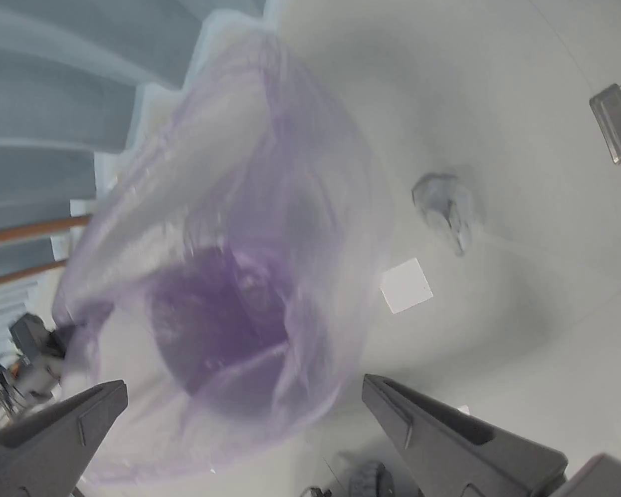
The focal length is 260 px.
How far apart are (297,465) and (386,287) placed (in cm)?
53.1

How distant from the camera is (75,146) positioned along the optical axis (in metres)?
0.33

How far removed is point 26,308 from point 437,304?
1.62 metres

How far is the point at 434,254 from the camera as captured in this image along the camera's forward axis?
0.40 meters

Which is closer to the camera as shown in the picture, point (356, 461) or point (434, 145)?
point (434, 145)

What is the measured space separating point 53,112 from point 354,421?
817 mm

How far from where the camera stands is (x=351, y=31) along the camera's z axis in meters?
0.35

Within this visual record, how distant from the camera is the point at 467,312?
1.329 ft

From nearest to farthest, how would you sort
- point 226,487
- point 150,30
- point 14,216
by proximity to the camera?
1. point 150,30
2. point 14,216
3. point 226,487

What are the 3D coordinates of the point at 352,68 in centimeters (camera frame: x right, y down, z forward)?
(7.9, -28.2, 37.1)

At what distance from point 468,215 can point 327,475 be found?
67.0 centimetres

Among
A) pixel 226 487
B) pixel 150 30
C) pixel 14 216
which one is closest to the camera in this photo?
pixel 150 30

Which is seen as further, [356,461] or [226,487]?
[226,487]

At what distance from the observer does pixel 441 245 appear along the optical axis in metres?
0.40

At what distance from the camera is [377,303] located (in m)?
0.43

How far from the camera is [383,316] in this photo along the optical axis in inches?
17.20

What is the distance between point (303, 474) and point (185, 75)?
3.167 ft

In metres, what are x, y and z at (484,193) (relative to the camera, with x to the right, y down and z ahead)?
(0.271, -0.083, 0.372)

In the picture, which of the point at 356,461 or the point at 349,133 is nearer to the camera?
the point at 349,133

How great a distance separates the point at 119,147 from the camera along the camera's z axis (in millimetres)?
436

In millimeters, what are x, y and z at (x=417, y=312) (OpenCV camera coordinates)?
(180, 103, 423)

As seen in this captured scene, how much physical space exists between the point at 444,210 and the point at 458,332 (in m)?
0.22

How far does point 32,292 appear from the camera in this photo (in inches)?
27.23
